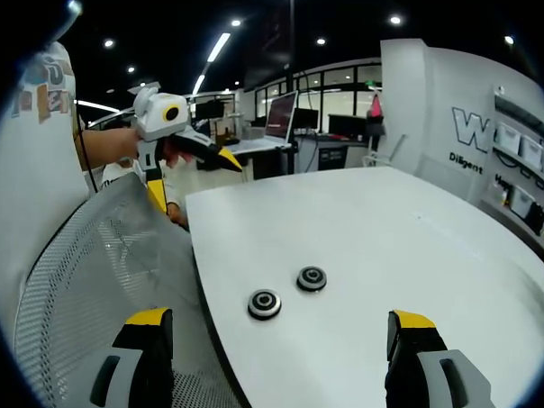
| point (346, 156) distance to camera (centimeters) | 207.2 |
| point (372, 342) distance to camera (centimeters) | 16.6 |
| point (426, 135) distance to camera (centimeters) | 145.0 |
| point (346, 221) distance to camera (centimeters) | 43.2 |
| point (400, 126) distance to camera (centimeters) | 170.9 |
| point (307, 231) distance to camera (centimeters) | 39.6 |
